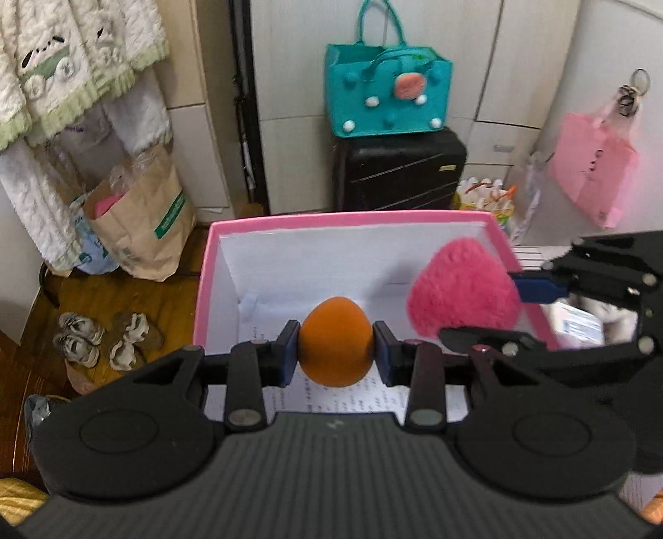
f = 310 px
Is the surface at [135, 341] in front of the surface at [460, 60], as seen from the camera? True or false? false
Tell me whether the surface at [74, 191] is closer to the camera than the surface at [306, 62]. True or false? false
From the camera's viewpoint, is the surface at [535, 112] closer in than the surface at [109, 190]? True or false? false
If I'm looking through this camera, how far away is the surface at [91, 143]? I need it in centimetres. Answer in a sentence. From where the picture was taken, the surface at [91, 143] is about 79.5 cm away.
